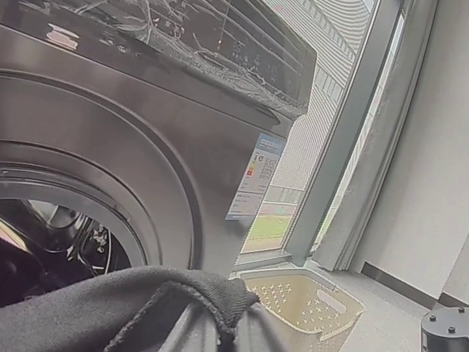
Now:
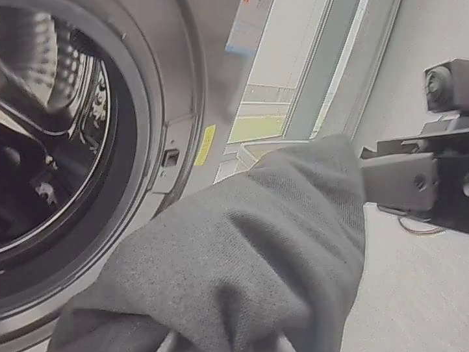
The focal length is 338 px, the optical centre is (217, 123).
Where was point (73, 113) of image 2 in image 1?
[73, 234]
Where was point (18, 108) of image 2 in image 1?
[20, 224]
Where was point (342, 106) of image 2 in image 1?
[344, 223]
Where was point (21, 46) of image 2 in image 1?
hidden
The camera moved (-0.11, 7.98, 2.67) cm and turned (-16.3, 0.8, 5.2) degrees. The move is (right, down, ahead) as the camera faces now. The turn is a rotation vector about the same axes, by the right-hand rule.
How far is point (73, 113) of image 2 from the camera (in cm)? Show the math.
Same point in image 1: (73, 234)
Lens distortion: too large to triangulate
Depth by eye ≈ 60.4 cm
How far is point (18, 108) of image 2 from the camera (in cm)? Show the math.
Same point in image 1: (20, 224)
Lens distortion: too large to triangulate
Depth by eye ≈ 50.8 cm
